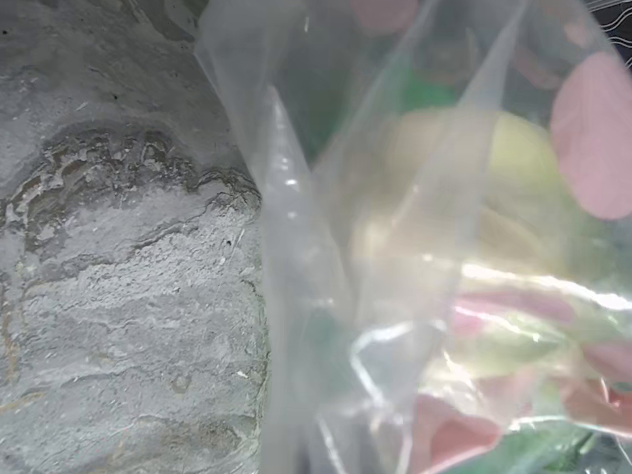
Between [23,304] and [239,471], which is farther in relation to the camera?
[239,471]

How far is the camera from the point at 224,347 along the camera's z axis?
321mm

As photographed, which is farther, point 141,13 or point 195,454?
point 195,454

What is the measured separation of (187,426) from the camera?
0.969 feet

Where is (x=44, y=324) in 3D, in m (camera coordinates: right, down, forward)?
(-0.133, 0.039, 0.231)

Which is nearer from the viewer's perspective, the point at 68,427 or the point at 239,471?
the point at 68,427

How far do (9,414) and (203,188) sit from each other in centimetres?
15.4

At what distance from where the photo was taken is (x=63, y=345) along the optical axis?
0.238 metres

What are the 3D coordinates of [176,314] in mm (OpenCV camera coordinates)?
(-87, 44, 291)

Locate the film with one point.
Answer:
[517,150]

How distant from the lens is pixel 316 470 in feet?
0.254

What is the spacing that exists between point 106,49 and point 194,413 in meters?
0.218

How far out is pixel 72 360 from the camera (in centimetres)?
24.1

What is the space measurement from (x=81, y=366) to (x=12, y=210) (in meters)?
0.082

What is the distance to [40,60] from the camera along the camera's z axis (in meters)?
0.230

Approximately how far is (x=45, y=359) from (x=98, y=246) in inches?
2.25

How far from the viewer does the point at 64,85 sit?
23.9 cm

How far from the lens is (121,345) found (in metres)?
0.262
